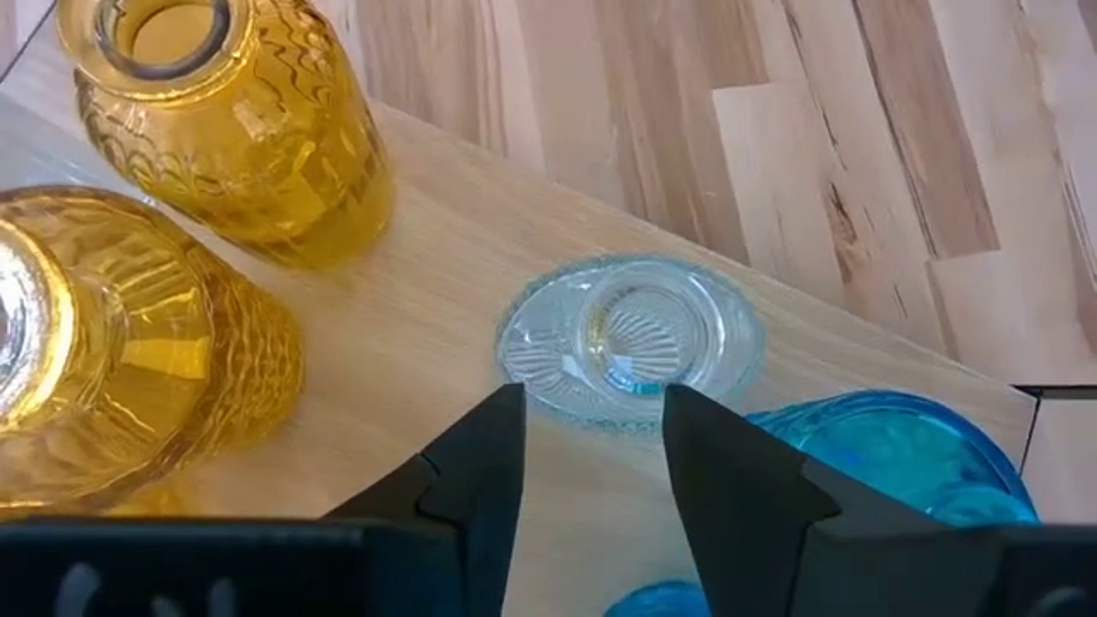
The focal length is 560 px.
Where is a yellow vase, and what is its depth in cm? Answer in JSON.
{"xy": [149, 352], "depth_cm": 10.9}
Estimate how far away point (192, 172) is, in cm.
11.9
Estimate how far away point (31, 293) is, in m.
0.095
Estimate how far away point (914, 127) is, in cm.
28.2
